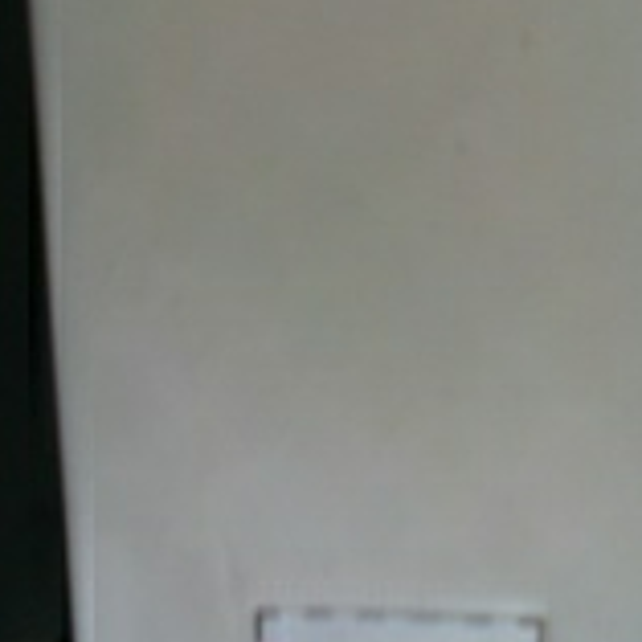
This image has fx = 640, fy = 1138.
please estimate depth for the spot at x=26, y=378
roughly 0.224 metres

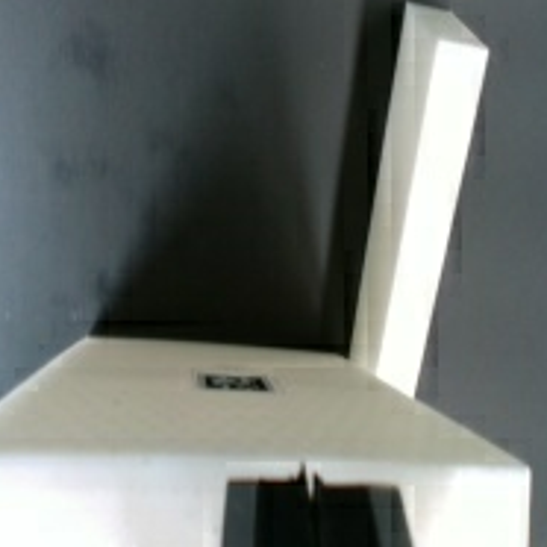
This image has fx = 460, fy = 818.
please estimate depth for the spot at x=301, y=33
roughly 0.186 metres

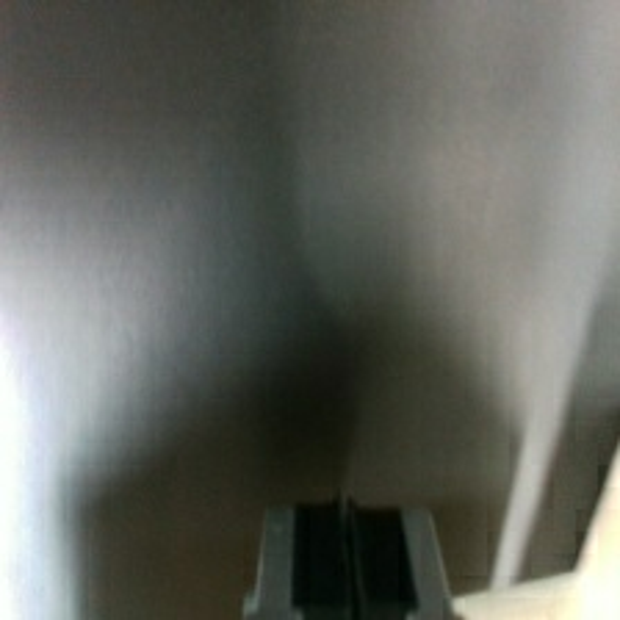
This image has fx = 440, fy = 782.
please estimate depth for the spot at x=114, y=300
roughly 0.072 metres

